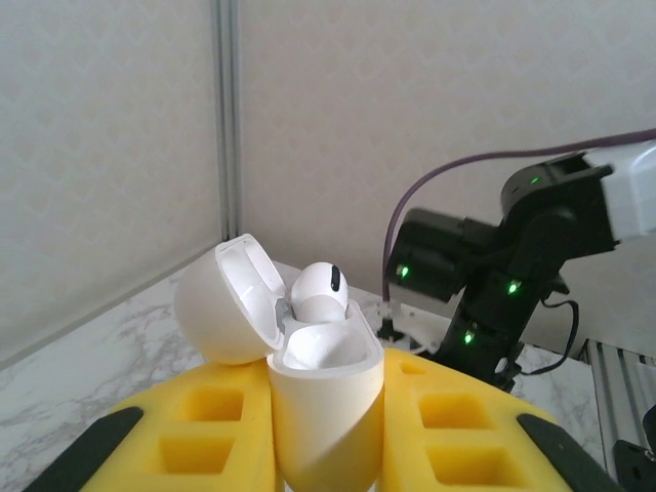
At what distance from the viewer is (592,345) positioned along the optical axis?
2.120ft

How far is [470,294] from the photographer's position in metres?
0.337

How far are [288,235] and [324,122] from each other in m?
0.256

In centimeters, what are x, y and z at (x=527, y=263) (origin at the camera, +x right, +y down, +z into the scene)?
(14.3, 1.3, 28.3)

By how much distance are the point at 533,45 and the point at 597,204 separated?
0.397m

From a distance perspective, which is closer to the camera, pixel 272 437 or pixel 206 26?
pixel 272 437

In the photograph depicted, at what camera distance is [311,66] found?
70.6cm

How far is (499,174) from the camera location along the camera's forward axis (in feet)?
2.072

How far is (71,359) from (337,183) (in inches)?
20.24

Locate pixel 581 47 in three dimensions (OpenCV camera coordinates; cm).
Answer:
(34.1, -26.3, 52.7)

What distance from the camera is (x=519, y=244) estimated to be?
0.279 meters

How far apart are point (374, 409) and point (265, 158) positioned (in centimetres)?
79.5

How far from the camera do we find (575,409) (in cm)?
52.4

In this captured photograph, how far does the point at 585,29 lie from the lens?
20.43 inches

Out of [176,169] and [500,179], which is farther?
[176,169]

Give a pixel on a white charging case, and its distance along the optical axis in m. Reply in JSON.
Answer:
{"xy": [326, 394], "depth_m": 0.063}

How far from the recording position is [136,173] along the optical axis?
0.661m

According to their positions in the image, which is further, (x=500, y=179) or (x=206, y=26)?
(x=206, y=26)
